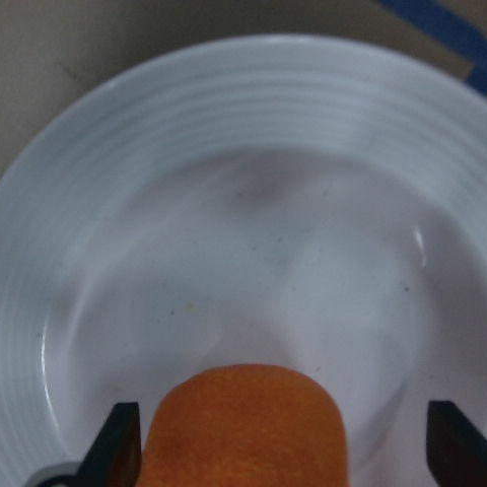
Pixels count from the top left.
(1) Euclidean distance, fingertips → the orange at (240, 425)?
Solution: 1.6cm
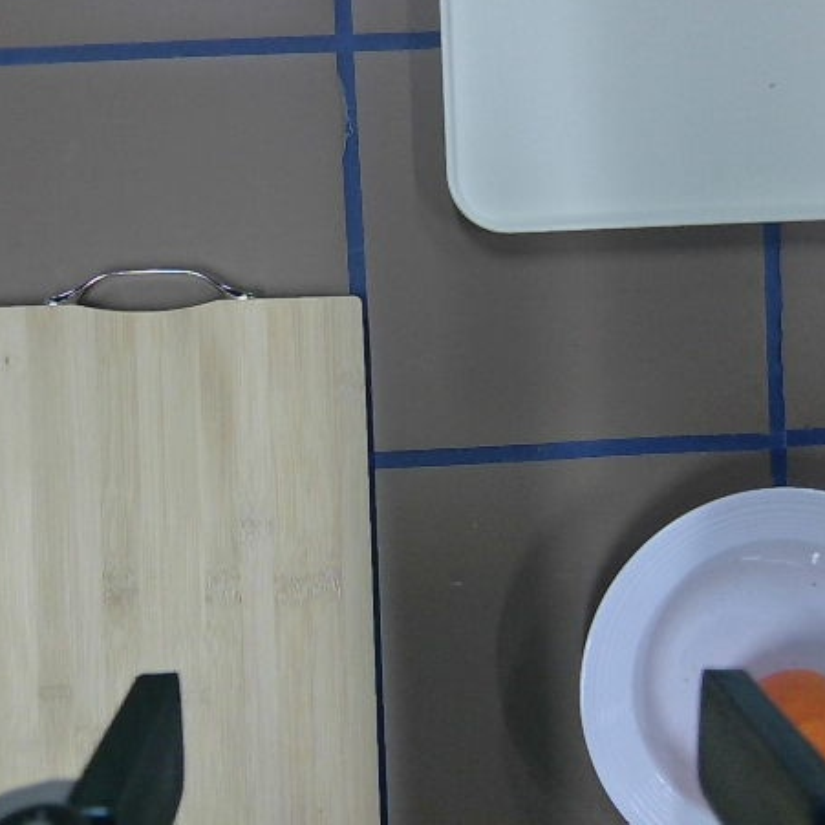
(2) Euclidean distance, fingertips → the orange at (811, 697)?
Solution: 37.5cm
